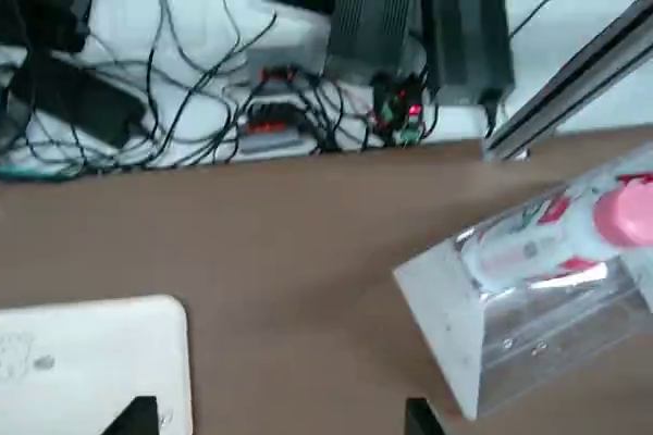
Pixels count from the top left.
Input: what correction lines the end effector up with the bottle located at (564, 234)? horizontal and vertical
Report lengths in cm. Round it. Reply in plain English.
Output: You'd go 19 cm right and 6 cm up.
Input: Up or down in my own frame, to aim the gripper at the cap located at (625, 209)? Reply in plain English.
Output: It's up.
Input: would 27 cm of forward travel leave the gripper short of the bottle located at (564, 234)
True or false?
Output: False
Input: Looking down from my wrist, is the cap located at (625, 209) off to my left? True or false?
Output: False
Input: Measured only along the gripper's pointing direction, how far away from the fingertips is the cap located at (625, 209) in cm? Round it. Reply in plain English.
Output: I'd say 11 cm.
